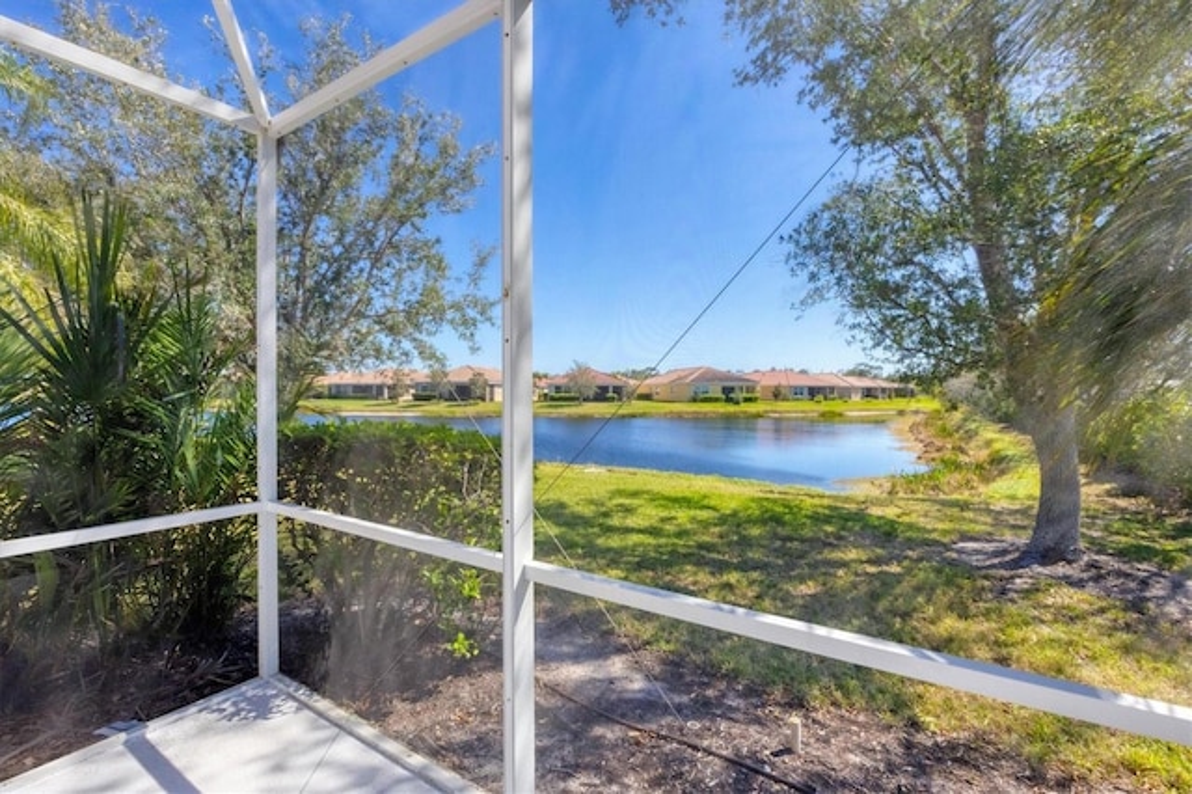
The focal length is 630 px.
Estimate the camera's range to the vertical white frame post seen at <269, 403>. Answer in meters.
The vertical white frame post seen at <269, 403> sits about 2.972 m away.
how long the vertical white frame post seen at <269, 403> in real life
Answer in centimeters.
Estimated 255.0 cm.
